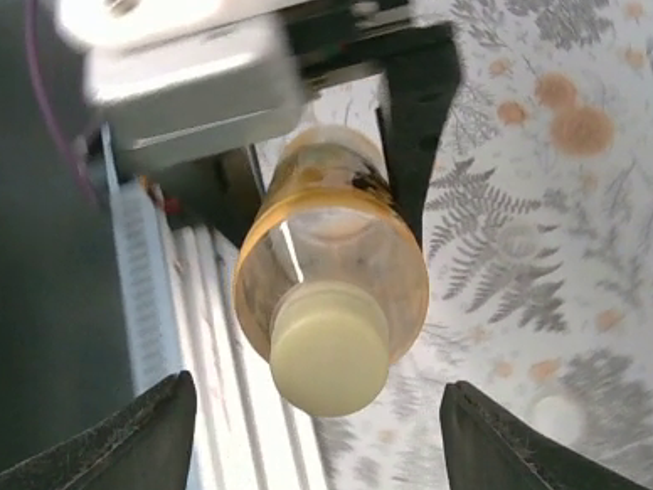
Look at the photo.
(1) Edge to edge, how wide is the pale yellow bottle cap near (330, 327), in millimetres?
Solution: 28 millimetres.
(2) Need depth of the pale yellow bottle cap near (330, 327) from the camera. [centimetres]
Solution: 16.1 centimetres.
